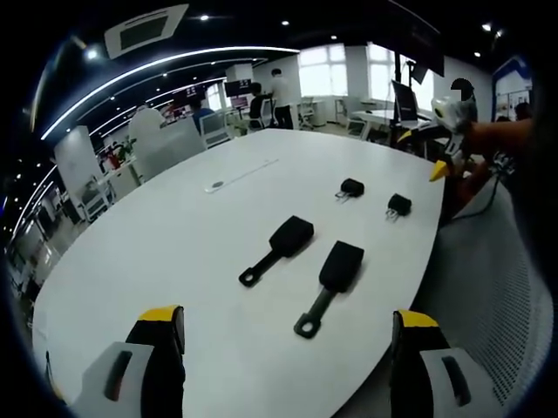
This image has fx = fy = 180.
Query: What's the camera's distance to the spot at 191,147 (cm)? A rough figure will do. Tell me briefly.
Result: Around 101 centimeters.
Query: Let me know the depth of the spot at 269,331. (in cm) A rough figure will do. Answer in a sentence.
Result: Its depth is about 22 centimeters.
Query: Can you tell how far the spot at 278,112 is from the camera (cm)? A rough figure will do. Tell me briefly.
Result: Looks like 301 centimeters.
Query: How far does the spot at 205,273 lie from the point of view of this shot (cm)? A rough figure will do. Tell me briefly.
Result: Depth: 30 centimeters.
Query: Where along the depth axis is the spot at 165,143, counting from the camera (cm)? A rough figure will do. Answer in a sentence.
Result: The spot at 165,143 sits about 90 centimeters away.
